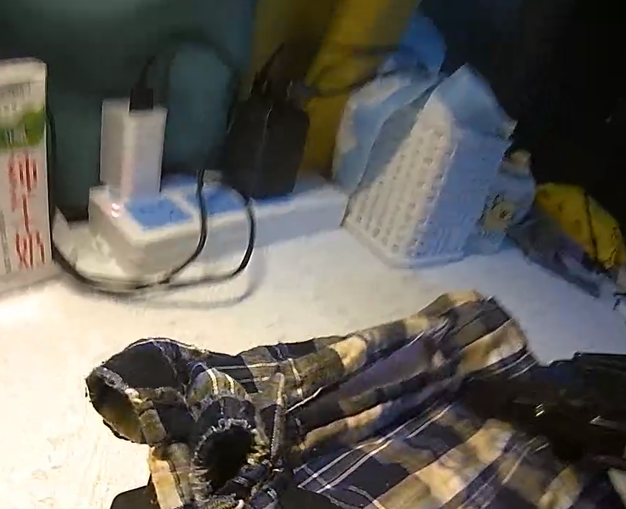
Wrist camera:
Which is more close to camera, the point at (327, 177) or the point at (326, 421)? Answer: The point at (326, 421) is the nearer one.
What's the distance to the point at (201, 126) from the camera position? Answer: Estimated at 0.274 m.
How much distance separates the camera from the point at (318, 264)? Answer: Close to 0.301 m.
Looking at this photo, what's the depth of the point at (198, 96)? Answer: Approximately 0.260 m.
Say the depth of the point at (160, 461). Answer: It's about 0.080 m away.
distance camera the point at (154, 418) Answer: It's about 0.085 m away.
